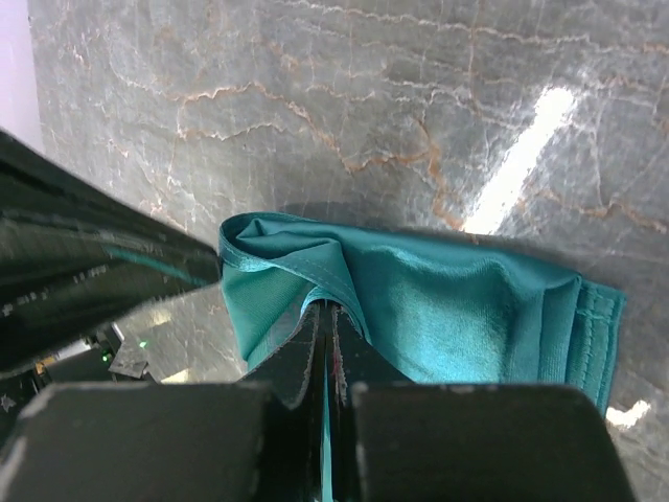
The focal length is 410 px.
1. Does the gap between the lens and point (26, 130) exceed 28 cm?
[A] No [B] Yes
[B]
2. Range to point (428, 147)?
[A] 2.9 cm [B] 13.5 cm [C] 1.3 cm [D] 6.2 cm
[B]
3. What's nearer the camera in this picture, point (256, 246) or point (79, 54)?
[A] point (79, 54) [B] point (256, 246)
[B]
